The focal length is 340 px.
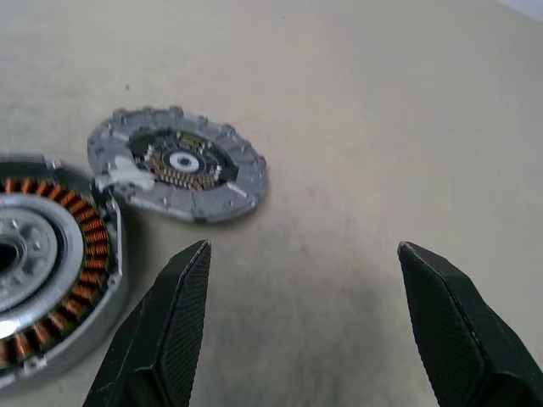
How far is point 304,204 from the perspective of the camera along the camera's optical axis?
0.18 meters

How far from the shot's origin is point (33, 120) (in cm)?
16.6

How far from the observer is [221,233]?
15.6cm

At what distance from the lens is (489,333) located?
0.07m

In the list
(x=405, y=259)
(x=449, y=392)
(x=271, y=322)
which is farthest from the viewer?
(x=271, y=322)

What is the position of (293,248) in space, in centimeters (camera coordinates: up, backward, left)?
(-2.1, -15.9, -1.2)

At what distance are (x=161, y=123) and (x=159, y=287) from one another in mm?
118

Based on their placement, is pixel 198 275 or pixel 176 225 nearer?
pixel 198 275

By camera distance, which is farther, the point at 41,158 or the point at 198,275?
the point at 41,158

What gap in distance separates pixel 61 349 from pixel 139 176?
6.9cm

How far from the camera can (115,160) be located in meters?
0.14

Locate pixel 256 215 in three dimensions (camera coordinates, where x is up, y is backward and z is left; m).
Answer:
(-0.006, -0.167, 0.006)

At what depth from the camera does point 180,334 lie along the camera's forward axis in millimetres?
72

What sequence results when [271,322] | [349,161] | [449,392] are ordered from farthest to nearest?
[349,161] → [271,322] → [449,392]

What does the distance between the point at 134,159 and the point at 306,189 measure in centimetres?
8.8

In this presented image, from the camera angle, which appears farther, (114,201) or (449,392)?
(114,201)

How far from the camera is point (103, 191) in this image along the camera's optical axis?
0.13 meters

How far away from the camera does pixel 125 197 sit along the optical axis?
131 millimetres

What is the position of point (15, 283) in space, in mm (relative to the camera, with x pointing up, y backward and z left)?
(-26, -106, 80)

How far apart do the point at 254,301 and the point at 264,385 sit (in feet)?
0.10

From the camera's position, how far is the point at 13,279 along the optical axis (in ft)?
0.35

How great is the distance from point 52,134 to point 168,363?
0.15m
